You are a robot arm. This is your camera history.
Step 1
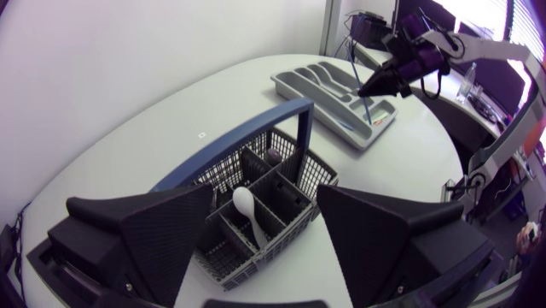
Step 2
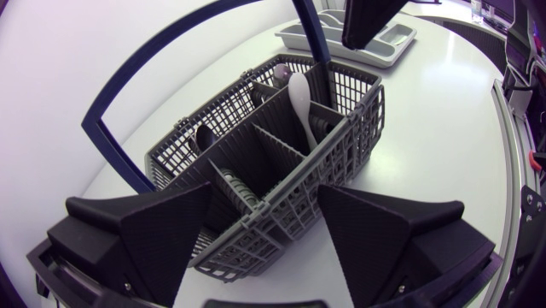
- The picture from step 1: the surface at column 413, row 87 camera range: 0.764 m
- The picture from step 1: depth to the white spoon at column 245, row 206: 0.231 m
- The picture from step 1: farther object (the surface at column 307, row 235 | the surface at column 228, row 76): the surface at column 228, row 76
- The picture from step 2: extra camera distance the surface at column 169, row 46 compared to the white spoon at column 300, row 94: 0.378 m
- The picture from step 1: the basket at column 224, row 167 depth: 0.298 m
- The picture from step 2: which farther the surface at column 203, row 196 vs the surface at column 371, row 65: the surface at column 371, row 65
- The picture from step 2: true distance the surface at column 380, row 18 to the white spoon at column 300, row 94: 0.105 m
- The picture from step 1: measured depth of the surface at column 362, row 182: 0.383 m
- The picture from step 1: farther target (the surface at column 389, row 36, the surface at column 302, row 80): the surface at column 302, row 80
